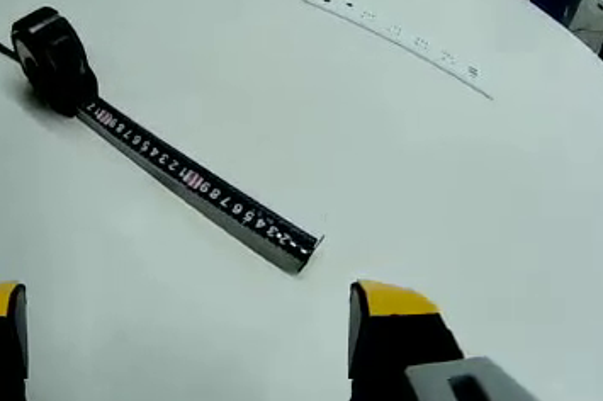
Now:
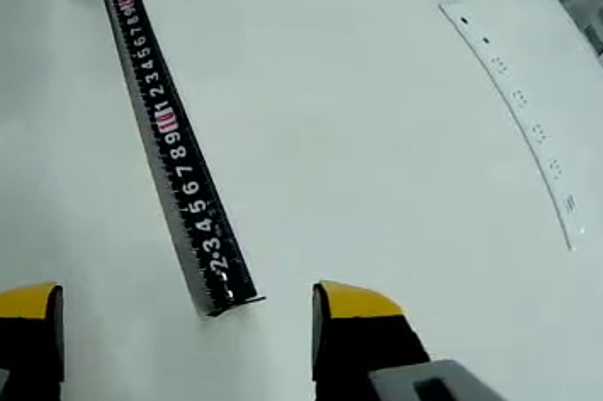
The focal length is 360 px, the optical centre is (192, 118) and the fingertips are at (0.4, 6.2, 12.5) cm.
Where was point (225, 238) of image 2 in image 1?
[277, 222]
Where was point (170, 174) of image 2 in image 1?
[220, 208]
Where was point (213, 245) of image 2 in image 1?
[273, 231]
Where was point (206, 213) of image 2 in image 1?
[256, 216]
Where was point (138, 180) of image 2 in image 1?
[199, 225]
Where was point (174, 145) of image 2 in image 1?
[209, 191]
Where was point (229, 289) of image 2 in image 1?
[301, 248]
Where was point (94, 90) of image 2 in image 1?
[127, 188]
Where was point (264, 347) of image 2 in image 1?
[344, 270]
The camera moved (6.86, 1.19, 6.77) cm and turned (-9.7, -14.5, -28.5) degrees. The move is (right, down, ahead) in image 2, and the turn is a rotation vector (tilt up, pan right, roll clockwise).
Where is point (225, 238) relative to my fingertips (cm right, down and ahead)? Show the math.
Same point in image 1: (277, 222)
Lens distortion: small
With the camera's turn undone = (277, 222) rotated by (9.7, 14.5, 28.5) degrees = (322, 217)
Parallax in x = 322 - 225 = 97 px
Pixels from centre = 322 - 192 = 130 px
Depth = (focal length × move right - pixels from centre × move ahead) / parallax = (360 × 6.86 - 130 × 6.77) / 97 = (2469.6 - 880.1) / 97 = 1589.5 / 97 = 16.4 cm
Right of the camera ≈ 1.6 cm
Down from the camera ≈ 5.7 cm
Offset = (right, down, depth) - fingertips = (1.6, 5.7, 16.4) - (0.4, 6.2, 12.5) = (1.2, -0.5, 3.9) cm
Is that point where the fingertips would close? no
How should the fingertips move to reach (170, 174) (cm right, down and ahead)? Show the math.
Same point in image 1: (220, 208)
Lens distortion: small
With the camera's turn undone = (220, 208) rotated by (9.7, 14.5, 28.5) degrees = (277, 174)
Parallax in x = 277 - 170 = 107 px
Pixels from centre = 277 - 192 = 85 px
Depth = (focal length × move right - pixels from centre × move ahead) / parallax = (360 × 6.86 - 85 × 6.77) / 107 = (2469.6 - 575.45) / 107 = 1894.15 / 107 = 17.7 cm
Right of the camera = (x - centre x) × depth / focal length = (170 - 192) × 17.7 / 360 = -1.1 cm
Down from the camera = (y - centre y) × depth / focal length = (174 - 118) × 17.7 / 360 = 2.8 cm
Offset = (right, down, depth) - fingertips = (-1.1, 2.8, 17.7) - (0.4, 6.2, 12.5) = (-1.5, -3.4, 5.2) cm
Is that point where the fingertips would close? no
